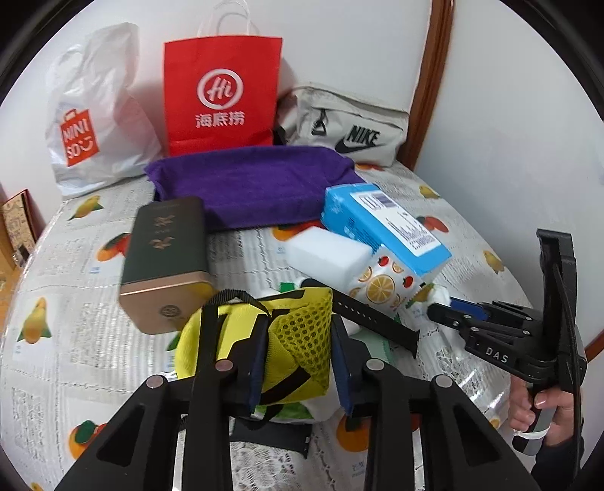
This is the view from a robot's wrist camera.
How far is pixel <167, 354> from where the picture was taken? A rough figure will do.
166 mm
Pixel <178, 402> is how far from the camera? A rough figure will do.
62 mm
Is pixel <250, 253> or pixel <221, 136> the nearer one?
pixel <250, 253>
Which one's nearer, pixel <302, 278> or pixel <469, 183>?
pixel <302, 278>
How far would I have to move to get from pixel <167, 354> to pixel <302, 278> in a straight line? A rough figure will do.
158 mm
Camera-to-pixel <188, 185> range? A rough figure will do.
345 mm
